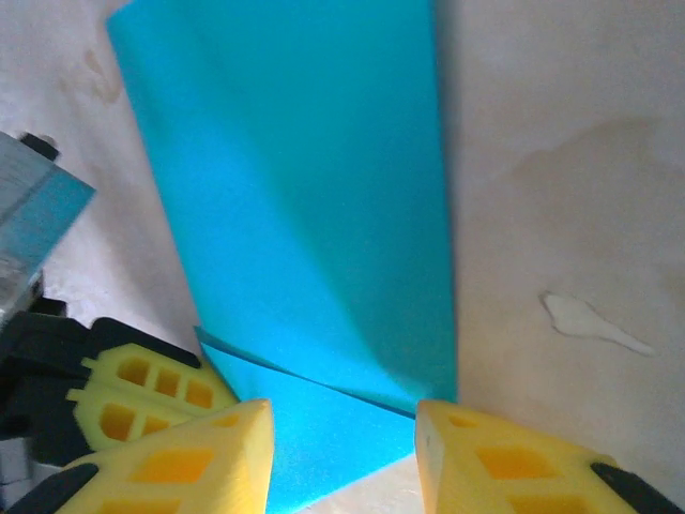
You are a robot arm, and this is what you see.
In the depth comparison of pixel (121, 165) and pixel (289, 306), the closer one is pixel (289, 306).
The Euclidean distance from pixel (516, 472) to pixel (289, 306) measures 68 mm.
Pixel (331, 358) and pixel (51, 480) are 65 mm apart.
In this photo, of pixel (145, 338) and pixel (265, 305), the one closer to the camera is pixel (265, 305).
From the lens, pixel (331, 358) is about 112 mm away.
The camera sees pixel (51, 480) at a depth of 60 mm.
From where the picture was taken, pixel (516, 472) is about 72 mm away.
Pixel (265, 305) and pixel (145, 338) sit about 55 mm from each other.
